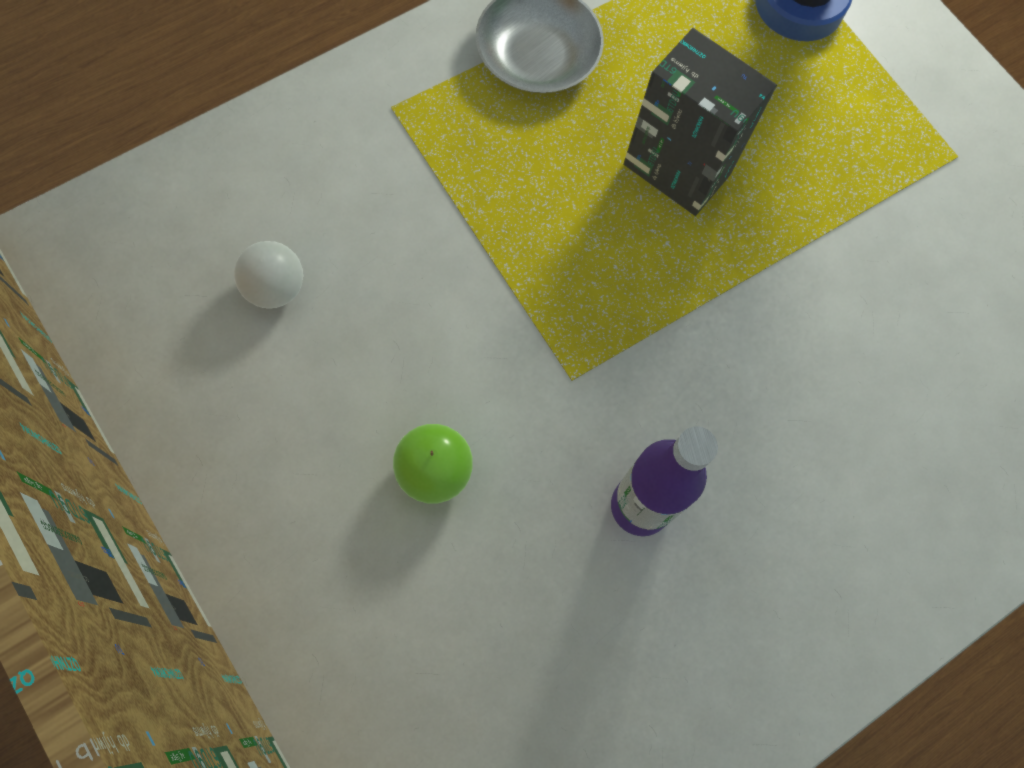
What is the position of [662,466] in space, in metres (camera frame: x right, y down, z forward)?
(0.120, 0.066, 0.760)

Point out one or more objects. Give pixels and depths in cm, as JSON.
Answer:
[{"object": "ball", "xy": [268, 274], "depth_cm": 91.6}, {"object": "bowl", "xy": [539, 42], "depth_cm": 108.6}]

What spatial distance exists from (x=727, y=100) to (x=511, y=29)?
318mm

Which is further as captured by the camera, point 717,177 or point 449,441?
point 717,177

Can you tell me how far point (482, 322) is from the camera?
3.219ft

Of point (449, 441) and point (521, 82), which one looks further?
point (521, 82)

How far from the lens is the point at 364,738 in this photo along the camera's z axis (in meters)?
0.85

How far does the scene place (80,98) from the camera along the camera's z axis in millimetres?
2042

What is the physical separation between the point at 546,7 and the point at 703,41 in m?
0.26

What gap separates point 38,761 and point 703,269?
4.641 feet

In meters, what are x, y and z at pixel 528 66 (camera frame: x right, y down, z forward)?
(0.019, -0.358, 1.075)

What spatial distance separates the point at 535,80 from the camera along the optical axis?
3.508 feet

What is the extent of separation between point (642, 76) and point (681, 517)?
1.655 feet

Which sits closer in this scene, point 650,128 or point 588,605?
point 588,605

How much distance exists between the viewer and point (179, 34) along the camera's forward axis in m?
2.11

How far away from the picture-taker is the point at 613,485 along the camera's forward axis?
934 millimetres

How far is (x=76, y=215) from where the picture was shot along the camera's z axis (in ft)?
3.26

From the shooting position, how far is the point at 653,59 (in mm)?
1092
